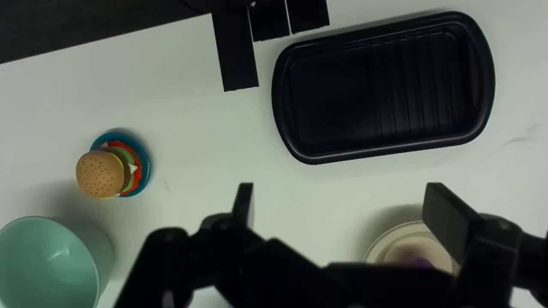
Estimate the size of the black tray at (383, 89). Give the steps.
Actual size ~ 26.2 cm
Edges: (273, 114), (493, 70)
Apparent size = sqrt((493 - 273)**2 + (114 - 70)**2) = 224 px
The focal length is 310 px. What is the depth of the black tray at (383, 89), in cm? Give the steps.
Distance from the camera = focal length * actual size / apparent size = 310 * 26.2 / 224 = 36.3 cm
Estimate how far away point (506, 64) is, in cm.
37.8
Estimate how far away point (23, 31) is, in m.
1.221
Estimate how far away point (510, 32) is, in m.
0.372
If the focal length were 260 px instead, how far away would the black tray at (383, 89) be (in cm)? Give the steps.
Distance from the camera = focal length * actual size / apparent size = 260 * 26.2 / 224 = 30.4 cm
